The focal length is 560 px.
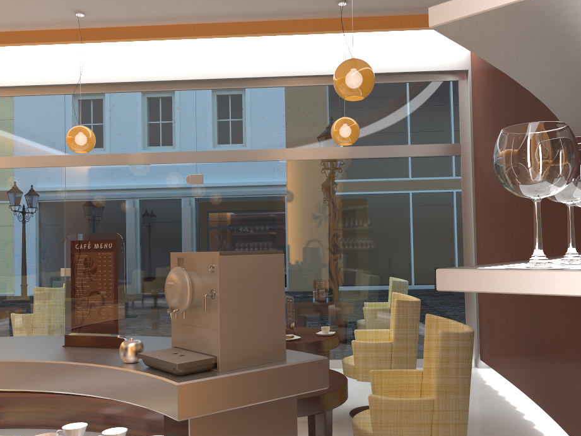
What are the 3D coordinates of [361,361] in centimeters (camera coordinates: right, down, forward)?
(58, 116, 449)

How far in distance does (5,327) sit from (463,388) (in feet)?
19.6

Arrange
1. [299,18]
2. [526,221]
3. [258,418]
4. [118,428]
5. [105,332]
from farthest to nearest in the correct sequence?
1. [299,18]
2. [526,221]
3. [105,332]
4. [118,428]
5. [258,418]

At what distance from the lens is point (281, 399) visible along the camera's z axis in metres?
1.75

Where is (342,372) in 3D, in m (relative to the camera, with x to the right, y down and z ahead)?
(0.59, 1.77, 6.38)

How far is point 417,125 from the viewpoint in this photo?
22.0ft

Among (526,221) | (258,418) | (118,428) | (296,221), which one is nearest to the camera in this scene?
(258,418)

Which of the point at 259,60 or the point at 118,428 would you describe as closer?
the point at 118,428

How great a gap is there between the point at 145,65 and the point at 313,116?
7.02ft

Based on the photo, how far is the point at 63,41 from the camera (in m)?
6.48

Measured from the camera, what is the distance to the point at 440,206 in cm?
664

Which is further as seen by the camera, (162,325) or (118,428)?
(162,325)

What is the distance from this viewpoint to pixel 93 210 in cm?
690

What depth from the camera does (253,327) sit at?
1654 millimetres

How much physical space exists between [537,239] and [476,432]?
3.88m

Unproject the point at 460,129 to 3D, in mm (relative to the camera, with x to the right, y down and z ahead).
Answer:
(2023, -1060, 6662)

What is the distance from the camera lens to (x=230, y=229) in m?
6.78

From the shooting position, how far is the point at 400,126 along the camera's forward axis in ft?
22.0

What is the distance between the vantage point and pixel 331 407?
9.64ft

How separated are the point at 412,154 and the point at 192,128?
106 inches

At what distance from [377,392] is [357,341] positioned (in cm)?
111

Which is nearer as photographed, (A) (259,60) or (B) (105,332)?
(B) (105,332)

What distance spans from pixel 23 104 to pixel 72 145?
171 cm
